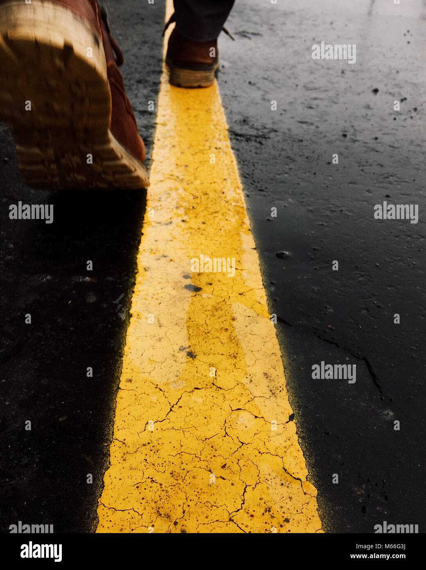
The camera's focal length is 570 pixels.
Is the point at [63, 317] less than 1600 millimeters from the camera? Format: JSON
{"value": true}
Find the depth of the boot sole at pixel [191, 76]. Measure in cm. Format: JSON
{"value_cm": 103.8}
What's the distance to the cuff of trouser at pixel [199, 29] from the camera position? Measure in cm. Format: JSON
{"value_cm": 97.6}
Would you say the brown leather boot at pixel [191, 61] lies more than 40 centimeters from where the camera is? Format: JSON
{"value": true}
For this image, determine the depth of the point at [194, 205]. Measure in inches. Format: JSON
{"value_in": 31.3}
